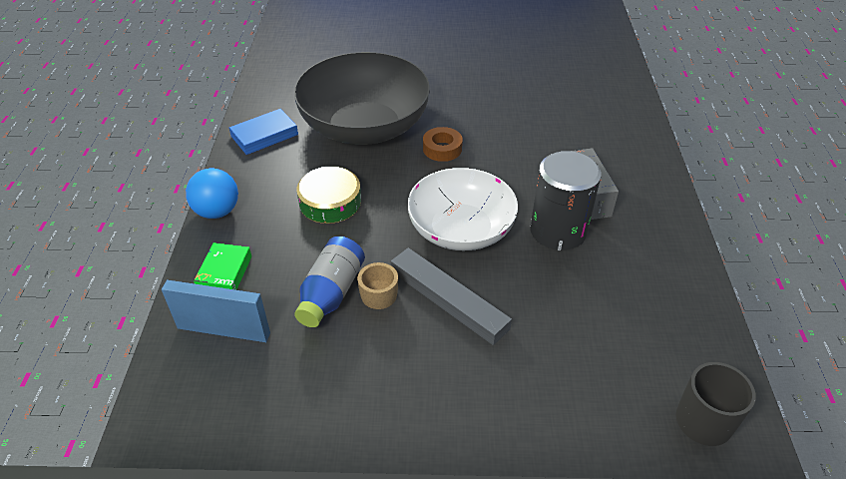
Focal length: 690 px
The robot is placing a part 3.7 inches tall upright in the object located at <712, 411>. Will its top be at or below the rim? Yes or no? no
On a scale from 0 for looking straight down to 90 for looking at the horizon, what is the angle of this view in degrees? 44°
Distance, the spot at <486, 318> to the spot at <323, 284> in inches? 7.4 inches
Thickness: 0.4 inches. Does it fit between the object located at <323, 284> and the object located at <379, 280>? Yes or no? no
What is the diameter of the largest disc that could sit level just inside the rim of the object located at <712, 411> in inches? 2.1 inches
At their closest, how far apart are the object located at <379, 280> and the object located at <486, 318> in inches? 0.5 inches
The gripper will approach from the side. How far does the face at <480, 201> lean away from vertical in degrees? 59°
